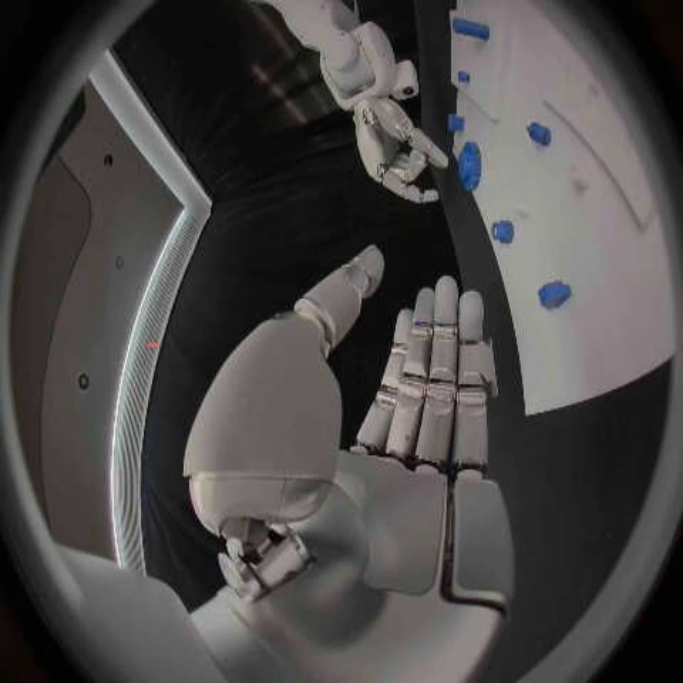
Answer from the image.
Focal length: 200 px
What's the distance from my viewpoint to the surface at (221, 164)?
122.0 centimetres
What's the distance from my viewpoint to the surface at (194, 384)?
93.9 centimetres
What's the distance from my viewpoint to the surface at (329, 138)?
117.0 centimetres
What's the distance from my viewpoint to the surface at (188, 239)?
134.9 centimetres
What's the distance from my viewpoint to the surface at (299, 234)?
103.7 centimetres
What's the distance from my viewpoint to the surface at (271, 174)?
141.3 centimetres
